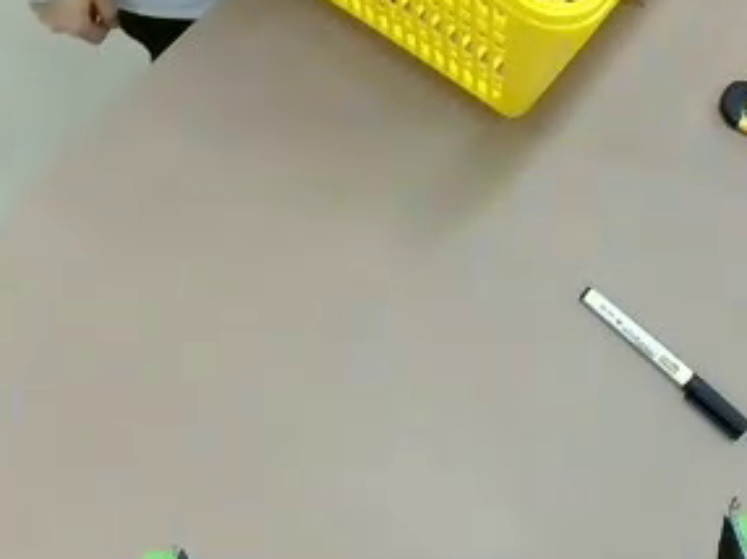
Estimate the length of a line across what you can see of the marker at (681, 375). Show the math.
Real size: about 13.7 cm
Edges: (588, 290), (744, 433)
Size in the image = sqrt((744 - 588)^2 + (433 - 290)^2) = 212 px
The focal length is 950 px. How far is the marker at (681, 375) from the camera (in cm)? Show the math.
Distance = focal length * real size / size in the image = 950 * 13.7 / 212 = 61.4 cm
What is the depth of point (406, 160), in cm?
63.1
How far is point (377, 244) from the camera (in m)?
0.613
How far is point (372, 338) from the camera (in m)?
0.594
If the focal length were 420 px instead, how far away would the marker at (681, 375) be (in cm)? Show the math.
Distance = focal length * real size / size in the image = 420 * 13.7 / 212 = 27.1 cm
